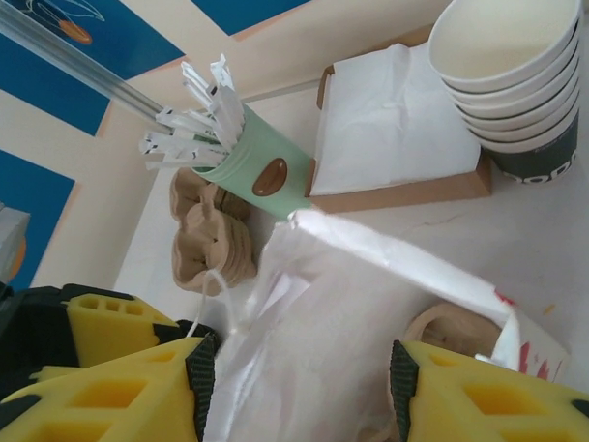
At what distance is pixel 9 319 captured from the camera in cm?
18.5

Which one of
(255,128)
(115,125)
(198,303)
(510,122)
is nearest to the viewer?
(510,122)

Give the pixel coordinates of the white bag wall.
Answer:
(328, 317)

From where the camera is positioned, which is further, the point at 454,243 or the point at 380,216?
the point at 380,216

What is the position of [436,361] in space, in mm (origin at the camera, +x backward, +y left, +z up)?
(-79, -30, -29)

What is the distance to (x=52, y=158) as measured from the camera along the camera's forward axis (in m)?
0.79

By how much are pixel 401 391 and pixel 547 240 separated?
1.103 feet

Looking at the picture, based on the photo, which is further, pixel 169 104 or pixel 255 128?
pixel 169 104

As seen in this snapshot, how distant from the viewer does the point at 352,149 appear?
47.5 cm

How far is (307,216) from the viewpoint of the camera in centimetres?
19.0

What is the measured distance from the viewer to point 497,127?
0.28m

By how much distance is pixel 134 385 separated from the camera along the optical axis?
70 millimetres

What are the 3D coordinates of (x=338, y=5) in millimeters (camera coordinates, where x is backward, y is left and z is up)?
(-498, -58, 285)

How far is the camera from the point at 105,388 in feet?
0.23

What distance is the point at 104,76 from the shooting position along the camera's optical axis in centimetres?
84.0

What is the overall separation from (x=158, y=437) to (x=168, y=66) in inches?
31.52

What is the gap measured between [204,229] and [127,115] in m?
0.52

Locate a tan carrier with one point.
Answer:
[454,332]

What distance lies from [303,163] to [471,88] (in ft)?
0.94
